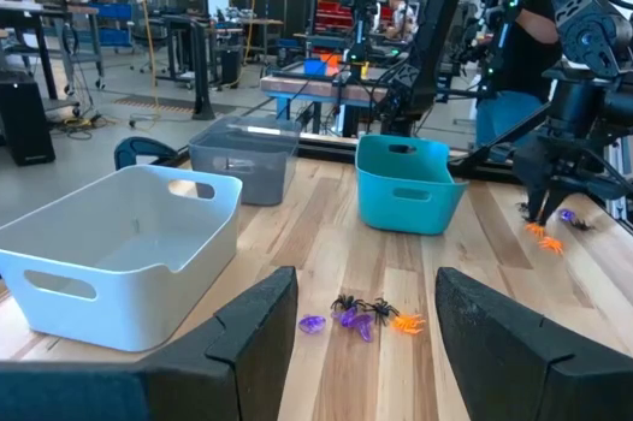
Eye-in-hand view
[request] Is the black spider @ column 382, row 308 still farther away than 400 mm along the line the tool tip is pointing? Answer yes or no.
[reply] No
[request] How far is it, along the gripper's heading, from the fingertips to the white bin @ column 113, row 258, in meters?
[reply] 0.273 m
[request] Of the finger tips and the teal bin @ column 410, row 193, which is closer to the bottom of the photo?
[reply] The finger tips
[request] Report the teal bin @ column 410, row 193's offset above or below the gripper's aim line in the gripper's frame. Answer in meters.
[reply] 0.077 m down
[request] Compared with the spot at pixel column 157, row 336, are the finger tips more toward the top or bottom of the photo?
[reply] Top
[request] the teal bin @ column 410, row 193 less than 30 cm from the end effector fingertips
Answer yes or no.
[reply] No
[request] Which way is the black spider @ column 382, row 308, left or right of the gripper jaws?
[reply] Right
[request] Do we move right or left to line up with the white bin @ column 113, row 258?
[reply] Left
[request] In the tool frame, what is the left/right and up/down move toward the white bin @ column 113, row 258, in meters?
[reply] 0.245 m left, then 0.122 m down
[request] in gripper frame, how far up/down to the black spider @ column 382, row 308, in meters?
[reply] 0.151 m down
